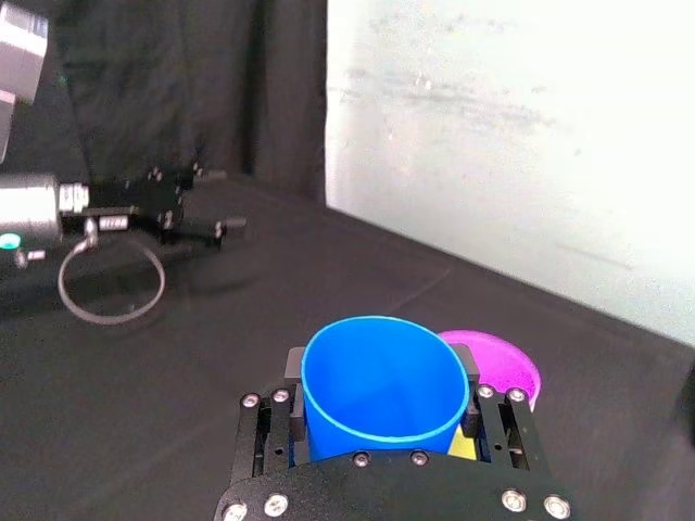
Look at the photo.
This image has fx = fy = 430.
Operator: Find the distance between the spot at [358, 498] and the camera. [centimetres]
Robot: 11.1 cm.
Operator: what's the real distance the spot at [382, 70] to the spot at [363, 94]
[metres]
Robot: 0.075 m.
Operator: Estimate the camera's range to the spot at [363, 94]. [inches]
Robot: 37.0 in.
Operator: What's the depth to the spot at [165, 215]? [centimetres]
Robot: 37.4 cm.
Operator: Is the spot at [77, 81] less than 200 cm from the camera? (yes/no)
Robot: Yes.
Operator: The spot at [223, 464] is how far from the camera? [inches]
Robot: 10.8 in.
